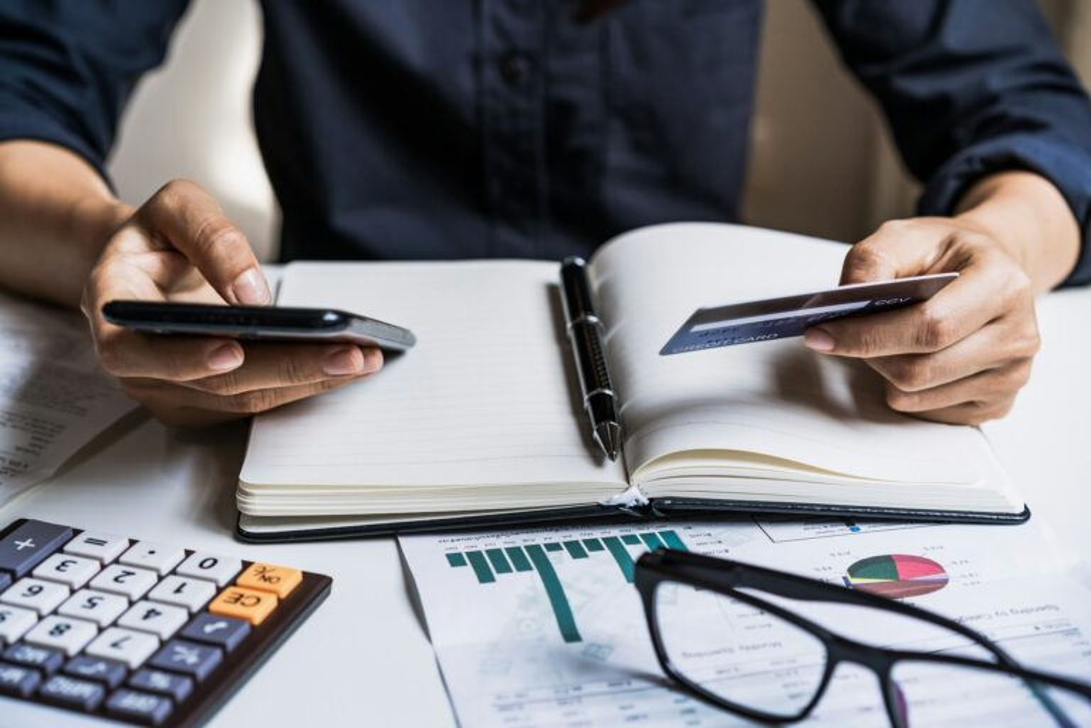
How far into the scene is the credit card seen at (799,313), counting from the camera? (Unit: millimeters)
I'd say 462 mm.
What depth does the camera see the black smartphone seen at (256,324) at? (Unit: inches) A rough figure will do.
The camera is 18 in from the black smartphone seen at (256,324).
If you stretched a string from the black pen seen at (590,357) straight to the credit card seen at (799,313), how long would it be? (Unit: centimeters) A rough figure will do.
It comes to 8 cm.
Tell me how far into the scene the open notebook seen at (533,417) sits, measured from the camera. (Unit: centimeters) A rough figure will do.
50 cm.
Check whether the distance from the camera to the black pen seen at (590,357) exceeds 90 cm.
no
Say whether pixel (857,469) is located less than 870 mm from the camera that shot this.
yes
